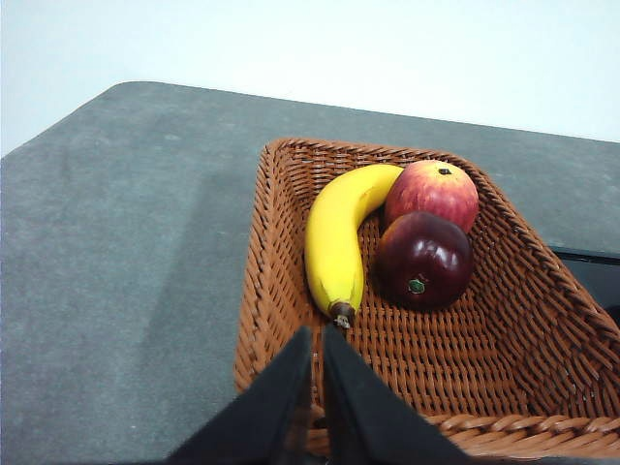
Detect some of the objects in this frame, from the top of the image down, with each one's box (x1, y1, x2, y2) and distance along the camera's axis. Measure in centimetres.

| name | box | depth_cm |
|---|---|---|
| brown wicker basket | [234, 140, 620, 458] | 26.0 |
| red apple | [385, 160, 479, 232] | 31.9 |
| yellow banana | [304, 164, 402, 328] | 27.4 |
| dark red apple | [374, 211, 473, 310] | 27.4 |

